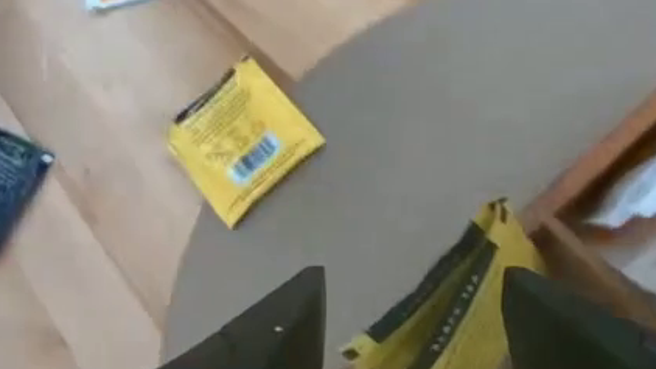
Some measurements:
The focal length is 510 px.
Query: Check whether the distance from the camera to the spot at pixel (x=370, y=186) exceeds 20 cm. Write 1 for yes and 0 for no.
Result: 1
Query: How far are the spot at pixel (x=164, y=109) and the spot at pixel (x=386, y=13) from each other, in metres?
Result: 0.137 m
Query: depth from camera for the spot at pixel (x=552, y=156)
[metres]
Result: 0.214 m
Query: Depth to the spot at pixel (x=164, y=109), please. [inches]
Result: 11.8 in
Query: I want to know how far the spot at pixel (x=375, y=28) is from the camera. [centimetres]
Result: 26.5 cm
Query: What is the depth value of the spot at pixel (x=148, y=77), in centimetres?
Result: 31.0 cm
